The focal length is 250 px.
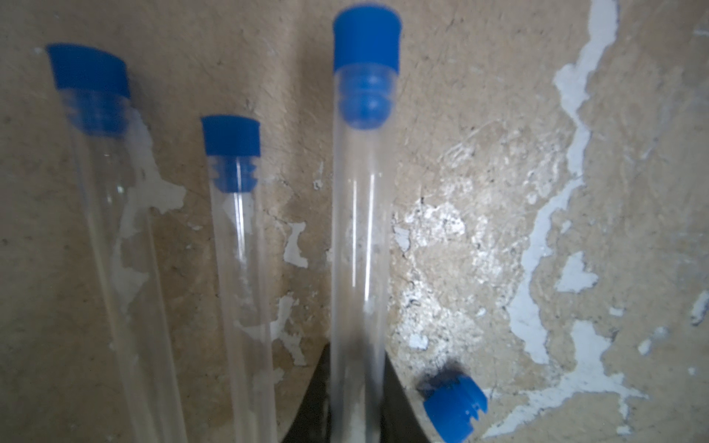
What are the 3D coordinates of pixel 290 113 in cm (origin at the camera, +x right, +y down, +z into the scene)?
(-2.1, -3.3, 8.4)

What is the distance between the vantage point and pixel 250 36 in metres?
0.08

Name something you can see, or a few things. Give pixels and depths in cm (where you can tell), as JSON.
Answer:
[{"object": "blue stopper", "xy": [365, 41]}, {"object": "clear test tube", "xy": [356, 237]}, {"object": "loose stopper", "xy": [454, 406], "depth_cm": 9.1}, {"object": "table", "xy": [499, 114], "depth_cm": 8.6}]

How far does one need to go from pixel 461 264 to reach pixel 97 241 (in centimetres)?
13.2

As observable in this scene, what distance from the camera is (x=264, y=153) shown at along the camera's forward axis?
0.09 meters

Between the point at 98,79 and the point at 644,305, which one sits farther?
the point at 644,305

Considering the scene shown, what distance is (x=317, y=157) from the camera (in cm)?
8.7

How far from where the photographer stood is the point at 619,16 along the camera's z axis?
0.272ft

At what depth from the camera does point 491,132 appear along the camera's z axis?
8.7 cm

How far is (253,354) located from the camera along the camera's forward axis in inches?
3.79

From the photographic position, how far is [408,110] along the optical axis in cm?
8.5

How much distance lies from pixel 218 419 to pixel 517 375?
123 millimetres

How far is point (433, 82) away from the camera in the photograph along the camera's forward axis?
3.31 inches

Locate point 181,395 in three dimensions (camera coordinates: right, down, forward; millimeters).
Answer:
(-68, 66, 98)

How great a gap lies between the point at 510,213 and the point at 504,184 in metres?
0.01
